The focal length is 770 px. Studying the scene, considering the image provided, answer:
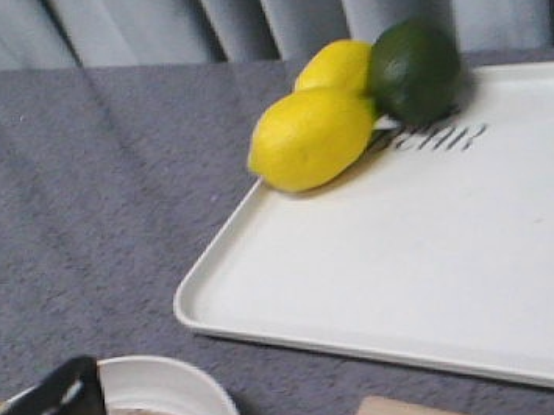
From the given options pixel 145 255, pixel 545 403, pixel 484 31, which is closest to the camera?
pixel 545 403

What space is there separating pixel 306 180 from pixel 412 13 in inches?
8.74

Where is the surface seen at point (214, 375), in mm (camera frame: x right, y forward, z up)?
(-34, 433, -93)

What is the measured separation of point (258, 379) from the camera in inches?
16.44

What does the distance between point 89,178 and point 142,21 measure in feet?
0.673

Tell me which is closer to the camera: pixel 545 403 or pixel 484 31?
pixel 545 403

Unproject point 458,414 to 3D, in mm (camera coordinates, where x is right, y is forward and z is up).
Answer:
(80, 338, -92)

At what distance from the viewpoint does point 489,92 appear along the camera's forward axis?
1.835 feet

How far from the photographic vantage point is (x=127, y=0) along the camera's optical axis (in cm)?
77.9

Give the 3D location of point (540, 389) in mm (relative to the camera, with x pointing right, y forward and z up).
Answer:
(123, 355, -85)

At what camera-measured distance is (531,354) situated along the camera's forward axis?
36.8cm

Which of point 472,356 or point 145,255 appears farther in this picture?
point 145,255

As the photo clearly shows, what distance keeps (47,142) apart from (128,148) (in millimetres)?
110

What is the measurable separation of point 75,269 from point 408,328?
26.9 centimetres

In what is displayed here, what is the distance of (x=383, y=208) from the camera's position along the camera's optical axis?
498mm

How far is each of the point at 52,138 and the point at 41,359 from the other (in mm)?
319

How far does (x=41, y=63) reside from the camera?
92.5 cm

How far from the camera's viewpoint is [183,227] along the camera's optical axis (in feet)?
1.849

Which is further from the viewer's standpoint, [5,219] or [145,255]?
[5,219]

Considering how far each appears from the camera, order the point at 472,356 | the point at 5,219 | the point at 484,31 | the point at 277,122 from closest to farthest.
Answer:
the point at 472,356
the point at 277,122
the point at 484,31
the point at 5,219

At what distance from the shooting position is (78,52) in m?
0.894

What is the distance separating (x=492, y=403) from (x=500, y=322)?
0.048 m

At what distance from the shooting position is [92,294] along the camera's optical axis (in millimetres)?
537
